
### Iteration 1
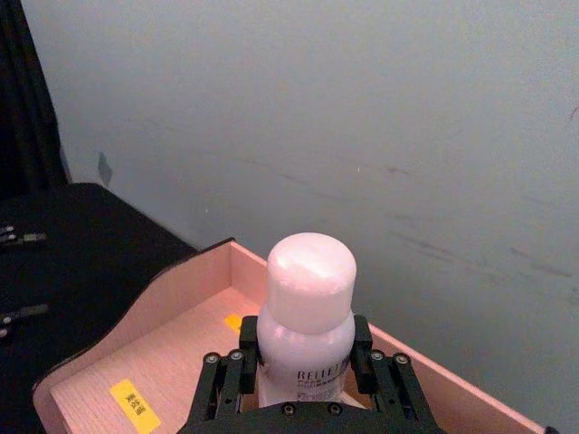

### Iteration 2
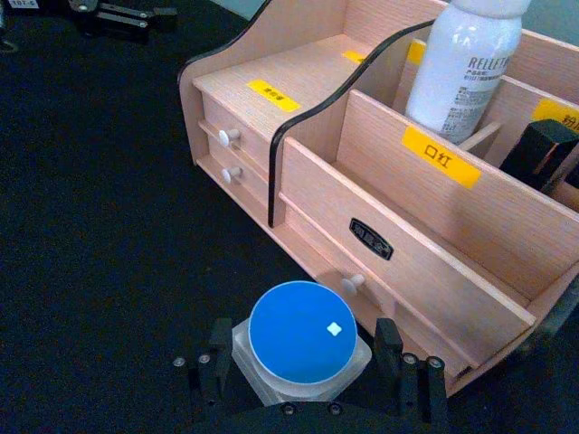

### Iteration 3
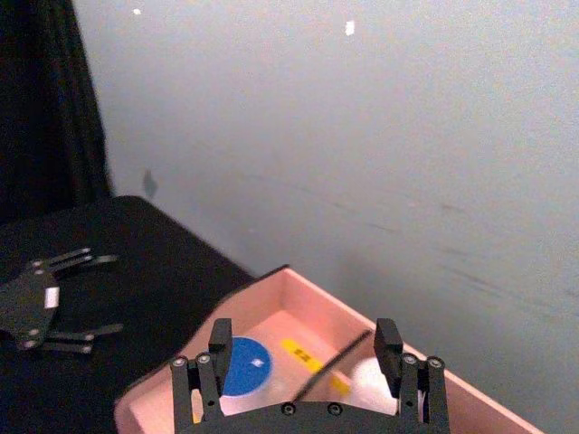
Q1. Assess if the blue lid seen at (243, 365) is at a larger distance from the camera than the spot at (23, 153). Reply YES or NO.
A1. NO

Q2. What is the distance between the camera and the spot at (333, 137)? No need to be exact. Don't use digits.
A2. three hundred eighty-eight millimetres

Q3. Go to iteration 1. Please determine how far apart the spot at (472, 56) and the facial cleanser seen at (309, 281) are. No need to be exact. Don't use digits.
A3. two hundred fourteen millimetres

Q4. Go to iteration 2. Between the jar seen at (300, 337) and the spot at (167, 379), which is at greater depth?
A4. the spot at (167, 379)

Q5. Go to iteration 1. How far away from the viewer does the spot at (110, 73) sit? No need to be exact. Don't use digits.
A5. five hundred eighty-one millimetres

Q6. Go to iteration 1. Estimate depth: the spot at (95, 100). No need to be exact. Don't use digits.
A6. six hundred fifty-three millimetres

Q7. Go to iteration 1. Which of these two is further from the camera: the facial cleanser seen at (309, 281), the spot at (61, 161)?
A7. the spot at (61, 161)

